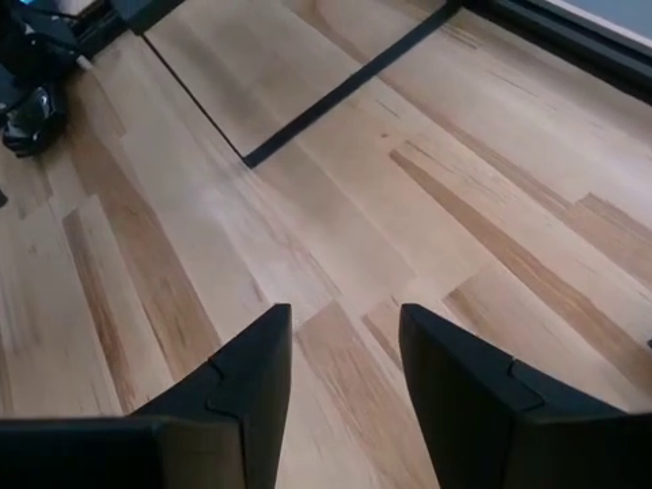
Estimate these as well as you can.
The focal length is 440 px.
### Please tell me whether point 607,389 or point 118,285 is farther from the camera. Answer in JSON.
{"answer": "point 118,285"}

### is point 125,203 more distant from the lens than point 160,376
Answer in JSON.
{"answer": true}

### What depth would a depth sensor at the camera report for point 489,40 in centimetres? Answer in JSON.
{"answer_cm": 35.5}

### Depth to point 98,309, please. (Unit: centimetres) Answer in JSON.
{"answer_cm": 36.0}

### Please give distance of point 359,83 from point 489,40. (Unit: centimetres) Answer in JSON.
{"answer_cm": 10.8}

